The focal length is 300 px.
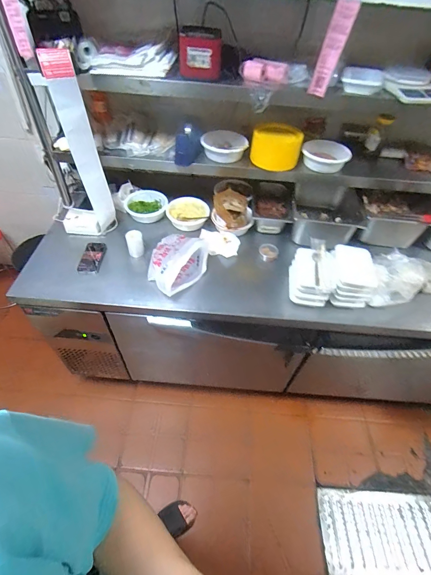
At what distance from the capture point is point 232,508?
126.1 centimetres

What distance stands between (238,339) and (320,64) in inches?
33.63

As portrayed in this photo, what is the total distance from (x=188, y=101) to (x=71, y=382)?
1472 mm

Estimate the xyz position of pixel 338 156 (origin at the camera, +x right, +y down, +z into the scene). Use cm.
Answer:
(44.2, -47.0, 106.7)

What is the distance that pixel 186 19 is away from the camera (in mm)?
919

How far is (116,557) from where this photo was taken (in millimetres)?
346

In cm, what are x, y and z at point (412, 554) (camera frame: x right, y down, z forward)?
(79.7, 107.8, 120.0)

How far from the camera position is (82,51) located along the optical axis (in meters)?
0.981

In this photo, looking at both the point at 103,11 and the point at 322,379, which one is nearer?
the point at 103,11

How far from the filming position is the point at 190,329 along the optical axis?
3.301 ft

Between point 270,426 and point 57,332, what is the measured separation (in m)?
1.049

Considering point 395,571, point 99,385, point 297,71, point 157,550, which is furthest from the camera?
point 99,385

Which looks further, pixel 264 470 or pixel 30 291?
pixel 264 470

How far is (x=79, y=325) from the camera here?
1.067 metres

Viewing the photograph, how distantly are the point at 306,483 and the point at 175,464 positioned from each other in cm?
59.6

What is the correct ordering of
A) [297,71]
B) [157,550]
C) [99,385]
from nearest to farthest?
1. [157,550]
2. [297,71]
3. [99,385]

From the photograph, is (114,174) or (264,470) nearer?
(264,470)

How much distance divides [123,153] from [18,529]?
1.181 m

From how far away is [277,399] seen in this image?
152.6 cm

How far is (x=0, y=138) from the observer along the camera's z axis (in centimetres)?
150.0

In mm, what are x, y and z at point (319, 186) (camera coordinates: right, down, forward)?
(456, -444, 1308)

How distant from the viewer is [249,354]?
1068 mm

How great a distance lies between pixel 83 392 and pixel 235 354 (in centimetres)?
93.8
